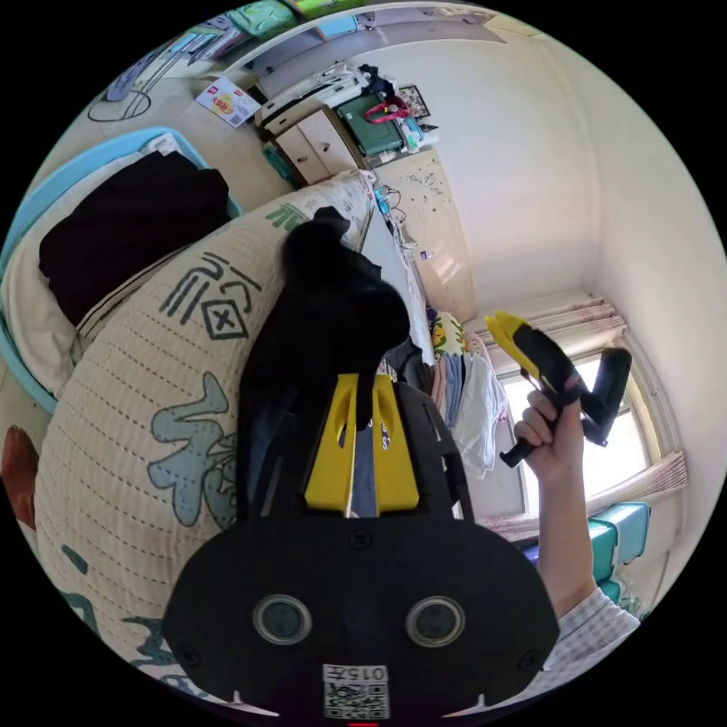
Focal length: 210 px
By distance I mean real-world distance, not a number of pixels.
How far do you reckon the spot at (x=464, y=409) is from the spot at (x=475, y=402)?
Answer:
0.06m
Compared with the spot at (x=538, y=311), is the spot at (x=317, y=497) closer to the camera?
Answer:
Yep
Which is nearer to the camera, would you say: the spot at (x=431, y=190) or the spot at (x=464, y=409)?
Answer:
The spot at (x=464, y=409)
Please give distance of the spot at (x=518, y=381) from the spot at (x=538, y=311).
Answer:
0.92m
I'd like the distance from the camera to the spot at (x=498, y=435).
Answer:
1.70m
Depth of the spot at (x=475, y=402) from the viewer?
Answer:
0.70m
